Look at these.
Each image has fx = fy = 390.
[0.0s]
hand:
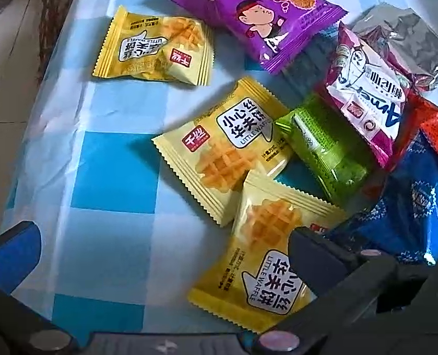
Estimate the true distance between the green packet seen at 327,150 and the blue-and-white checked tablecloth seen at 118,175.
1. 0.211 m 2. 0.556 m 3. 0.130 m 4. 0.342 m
3
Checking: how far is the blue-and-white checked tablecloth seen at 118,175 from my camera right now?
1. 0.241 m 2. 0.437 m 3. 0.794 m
1
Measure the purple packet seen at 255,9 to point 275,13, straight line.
0.015 m.
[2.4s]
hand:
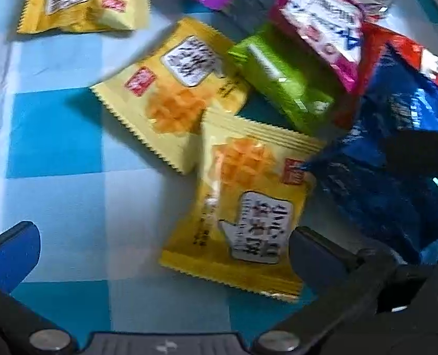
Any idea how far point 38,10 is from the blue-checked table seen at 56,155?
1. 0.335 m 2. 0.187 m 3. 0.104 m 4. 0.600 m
3
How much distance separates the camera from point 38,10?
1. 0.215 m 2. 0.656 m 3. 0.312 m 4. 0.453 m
1
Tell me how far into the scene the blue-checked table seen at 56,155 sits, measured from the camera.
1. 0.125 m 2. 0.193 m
2
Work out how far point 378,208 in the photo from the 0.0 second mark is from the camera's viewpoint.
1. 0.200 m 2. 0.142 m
1
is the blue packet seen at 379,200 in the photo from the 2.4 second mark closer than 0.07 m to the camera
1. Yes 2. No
2
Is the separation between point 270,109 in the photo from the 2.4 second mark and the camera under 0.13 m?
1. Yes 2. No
2
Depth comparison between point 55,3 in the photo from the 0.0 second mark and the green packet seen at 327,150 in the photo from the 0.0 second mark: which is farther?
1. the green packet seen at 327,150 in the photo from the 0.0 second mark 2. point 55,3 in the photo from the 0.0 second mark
2
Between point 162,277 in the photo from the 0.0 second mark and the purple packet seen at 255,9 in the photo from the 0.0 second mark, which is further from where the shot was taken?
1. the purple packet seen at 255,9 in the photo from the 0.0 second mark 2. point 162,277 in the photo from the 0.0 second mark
1
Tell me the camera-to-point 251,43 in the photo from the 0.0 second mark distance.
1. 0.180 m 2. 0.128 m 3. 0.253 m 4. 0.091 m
3
